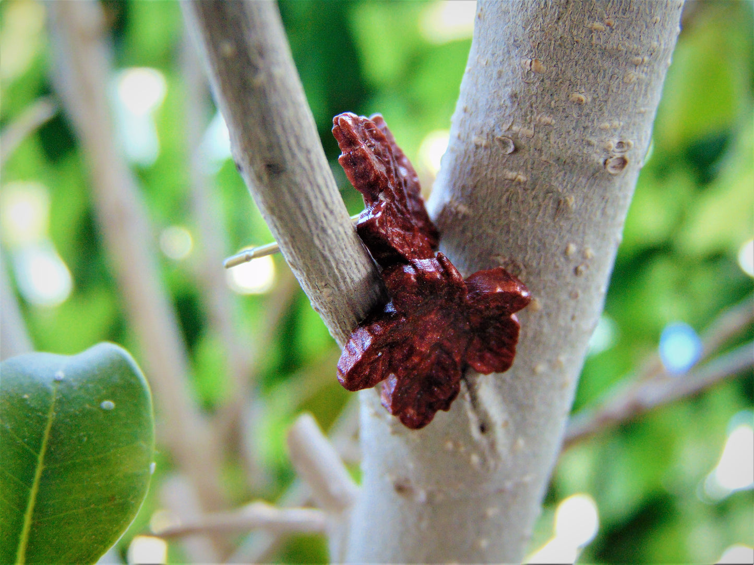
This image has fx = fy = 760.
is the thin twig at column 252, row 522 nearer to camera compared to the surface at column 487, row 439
no
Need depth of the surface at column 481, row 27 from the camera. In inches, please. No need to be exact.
3
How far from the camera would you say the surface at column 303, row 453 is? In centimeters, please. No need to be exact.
10
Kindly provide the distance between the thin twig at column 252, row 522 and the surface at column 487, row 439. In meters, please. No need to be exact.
0.04
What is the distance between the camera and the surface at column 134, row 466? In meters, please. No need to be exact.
0.07
